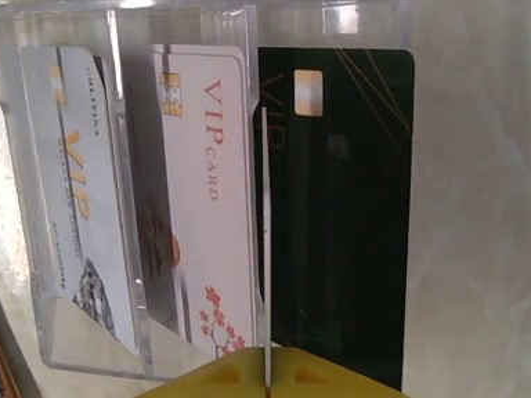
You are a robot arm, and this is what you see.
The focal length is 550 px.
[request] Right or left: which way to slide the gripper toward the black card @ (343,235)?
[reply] right
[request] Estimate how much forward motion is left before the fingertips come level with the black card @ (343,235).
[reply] 45 millimeters
